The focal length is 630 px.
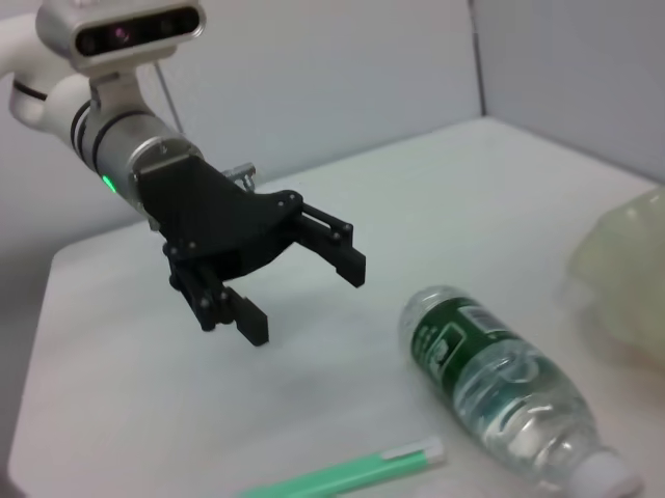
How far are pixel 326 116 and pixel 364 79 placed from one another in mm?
68

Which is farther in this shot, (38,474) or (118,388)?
(118,388)

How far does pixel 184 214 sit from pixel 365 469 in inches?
6.95

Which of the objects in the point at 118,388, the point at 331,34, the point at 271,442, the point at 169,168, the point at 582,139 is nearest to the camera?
the point at 169,168

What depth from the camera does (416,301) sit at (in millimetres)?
417

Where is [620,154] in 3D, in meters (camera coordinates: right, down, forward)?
(0.285, -0.098, 0.644)

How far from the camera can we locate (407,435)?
391mm

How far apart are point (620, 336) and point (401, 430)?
0.485 feet

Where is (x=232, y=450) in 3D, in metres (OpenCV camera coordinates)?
(-0.070, 0.130, 0.411)

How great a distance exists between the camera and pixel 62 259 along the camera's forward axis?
2.433ft

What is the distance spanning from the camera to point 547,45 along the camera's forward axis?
69.7 cm

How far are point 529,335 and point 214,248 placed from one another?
242mm

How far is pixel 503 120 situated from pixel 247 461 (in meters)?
0.601

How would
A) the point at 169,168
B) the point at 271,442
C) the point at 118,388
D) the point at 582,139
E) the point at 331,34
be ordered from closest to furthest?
the point at 169,168, the point at 271,442, the point at 118,388, the point at 582,139, the point at 331,34

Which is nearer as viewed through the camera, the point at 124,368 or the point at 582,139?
the point at 124,368

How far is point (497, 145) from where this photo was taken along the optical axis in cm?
77.1

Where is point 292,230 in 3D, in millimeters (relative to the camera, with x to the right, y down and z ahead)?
(-27, -11, 356)

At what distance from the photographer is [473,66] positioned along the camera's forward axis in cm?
84.9

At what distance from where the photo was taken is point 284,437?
16.20 inches

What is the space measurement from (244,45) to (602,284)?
1.744 feet

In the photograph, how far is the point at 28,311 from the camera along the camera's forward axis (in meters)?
0.823

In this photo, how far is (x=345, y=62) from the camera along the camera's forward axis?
0.804m

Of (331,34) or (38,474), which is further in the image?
(331,34)
